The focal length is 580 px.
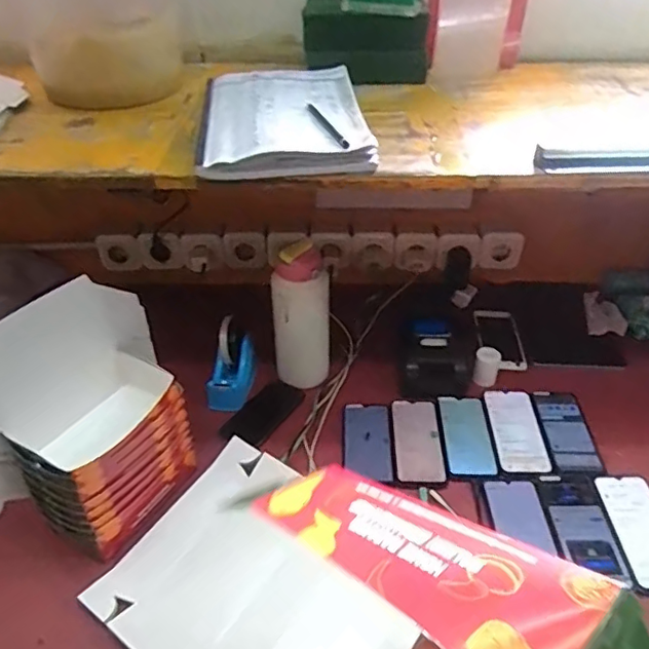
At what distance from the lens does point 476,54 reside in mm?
861

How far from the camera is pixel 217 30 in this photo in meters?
0.964

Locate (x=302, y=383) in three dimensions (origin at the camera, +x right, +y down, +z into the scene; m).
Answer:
(-0.036, 0.097, 0.956)

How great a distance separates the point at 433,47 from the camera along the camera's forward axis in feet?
2.794

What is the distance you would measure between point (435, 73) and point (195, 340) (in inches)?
26.62

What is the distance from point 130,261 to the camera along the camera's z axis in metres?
1.121

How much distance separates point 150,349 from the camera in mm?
842

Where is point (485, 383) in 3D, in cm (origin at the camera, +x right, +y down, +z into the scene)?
(26.9, 9.9, 97.1)

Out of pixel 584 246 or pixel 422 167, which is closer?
pixel 422 167

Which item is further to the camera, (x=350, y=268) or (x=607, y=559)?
(x=350, y=268)

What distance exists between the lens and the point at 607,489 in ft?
2.673

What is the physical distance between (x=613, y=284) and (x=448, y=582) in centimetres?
106.2

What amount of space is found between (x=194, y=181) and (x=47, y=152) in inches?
10.00

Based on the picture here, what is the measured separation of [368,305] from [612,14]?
24.74 inches

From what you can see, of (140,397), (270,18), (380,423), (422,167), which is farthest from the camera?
(270,18)

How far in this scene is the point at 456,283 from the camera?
1138 mm

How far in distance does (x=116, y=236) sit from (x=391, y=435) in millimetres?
664

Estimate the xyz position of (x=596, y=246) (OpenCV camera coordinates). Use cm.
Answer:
(52.5, -15.0, 112.2)

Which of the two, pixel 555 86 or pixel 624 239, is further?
pixel 624 239

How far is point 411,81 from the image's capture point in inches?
35.48

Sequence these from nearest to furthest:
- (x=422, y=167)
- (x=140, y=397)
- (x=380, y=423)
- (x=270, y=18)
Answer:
(x=422, y=167), (x=140, y=397), (x=380, y=423), (x=270, y=18)

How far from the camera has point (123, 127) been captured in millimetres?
806

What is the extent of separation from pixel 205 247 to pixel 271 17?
1.406 ft
